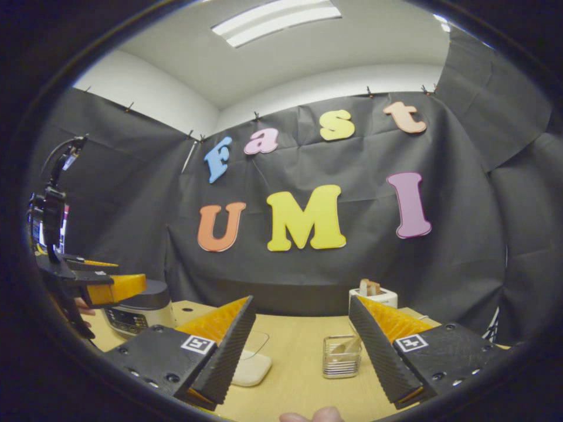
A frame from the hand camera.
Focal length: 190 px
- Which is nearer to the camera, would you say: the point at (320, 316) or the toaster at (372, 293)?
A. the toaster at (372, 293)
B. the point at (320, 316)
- A.
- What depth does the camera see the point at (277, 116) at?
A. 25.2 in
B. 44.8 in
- B.
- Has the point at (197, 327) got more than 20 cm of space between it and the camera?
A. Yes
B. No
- B.
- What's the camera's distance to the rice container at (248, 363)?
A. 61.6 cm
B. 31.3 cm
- B.
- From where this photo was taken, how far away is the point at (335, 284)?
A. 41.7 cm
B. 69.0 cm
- B.
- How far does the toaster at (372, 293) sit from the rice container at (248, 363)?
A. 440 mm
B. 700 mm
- A.
